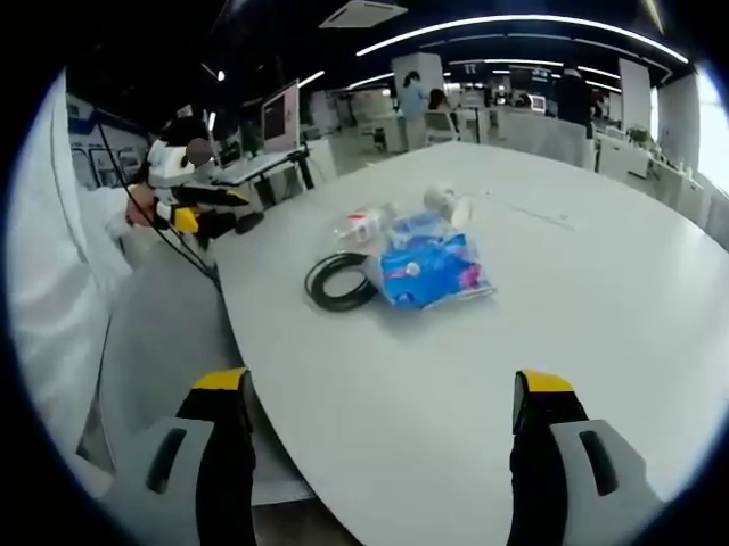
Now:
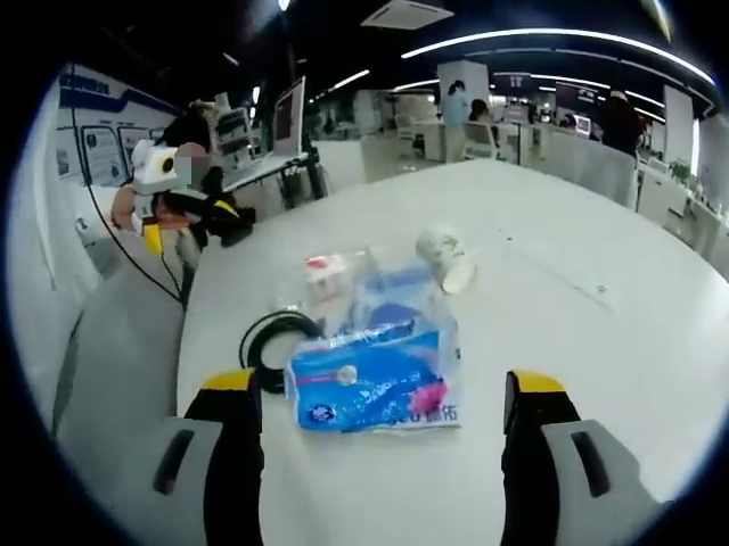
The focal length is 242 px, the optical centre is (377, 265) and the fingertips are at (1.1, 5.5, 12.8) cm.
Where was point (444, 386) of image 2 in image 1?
[478, 267]
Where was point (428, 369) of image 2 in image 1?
[463, 259]
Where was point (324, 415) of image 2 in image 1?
[406, 299]
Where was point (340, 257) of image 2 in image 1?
[372, 210]
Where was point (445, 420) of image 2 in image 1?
[486, 286]
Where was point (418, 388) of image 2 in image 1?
[461, 272]
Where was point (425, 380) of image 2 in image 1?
[463, 267]
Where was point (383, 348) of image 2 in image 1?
[431, 249]
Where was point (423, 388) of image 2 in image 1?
[464, 271]
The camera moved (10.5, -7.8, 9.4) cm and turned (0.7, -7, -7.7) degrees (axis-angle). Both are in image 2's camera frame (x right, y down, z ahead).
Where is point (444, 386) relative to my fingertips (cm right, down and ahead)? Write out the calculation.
In image 1: (478, 267)
Lens distortion: too large to triangulate
Depth ≈ 18.2 cm
Right of the camera ≈ 5.7 cm
Down from the camera ≈ 10.3 cm
Offset = (right, down, depth) − fingertips = (5.7, 10.3, 18.2) − (1.1, 5.5, 12.8) = (4.6, 4.8, 5.4) cm
Would closing now pinch that exact spot? no
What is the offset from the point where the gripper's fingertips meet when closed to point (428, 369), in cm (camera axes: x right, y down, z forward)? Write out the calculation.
In image 1: (463, 259)
Lens distortion: too large to triangulate
Depth ≈ 19.5 cm
Right of the camera ≈ 4.5 cm
Down from the camera ≈ 9.1 cm
Offset = (right, down, depth) − fingertips = (4.5, 9.1, 19.5) − (1.1, 5.5, 12.8) = (3.4, 3.6, 6.7) cm
Would closing now pinch that exact spot? no
